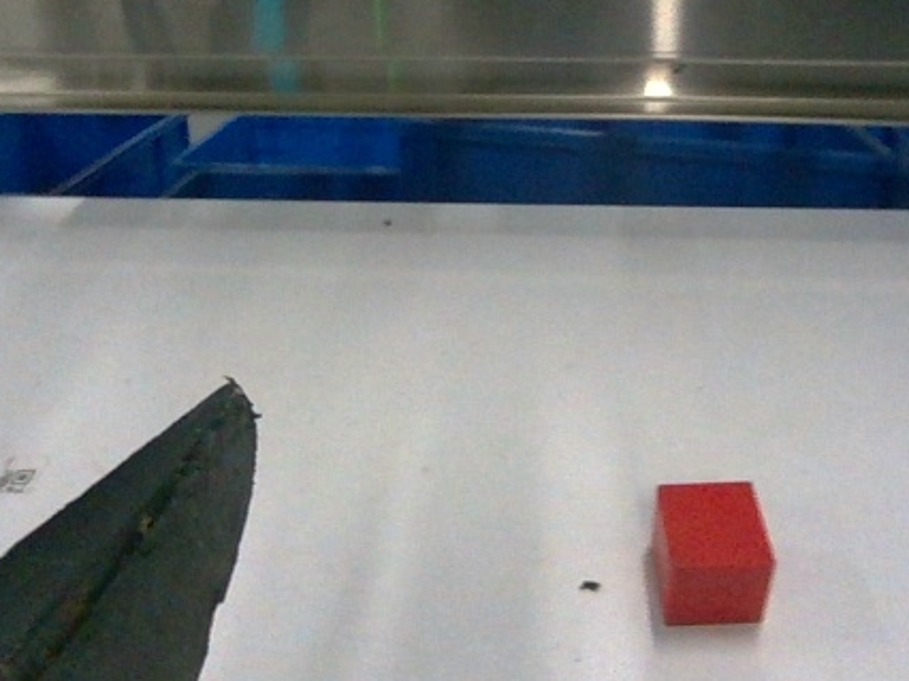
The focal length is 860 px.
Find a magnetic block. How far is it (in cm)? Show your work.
Location: (711, 551)
Edges: (712, 484), (716, 624)
Apparent span = sqrt((716 - 712)^2 + (624 - 484)^2) = 140 px
Physical span: about 4.8 cm
Distance from the camera = focal length * physical span / apparent span = 860 * 4.8 / 140 = 29.5 cm
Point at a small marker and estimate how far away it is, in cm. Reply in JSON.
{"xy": [16, 477], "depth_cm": 36.5}
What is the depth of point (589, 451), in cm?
37.4
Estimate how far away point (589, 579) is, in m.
0.320
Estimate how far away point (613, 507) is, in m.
0.348
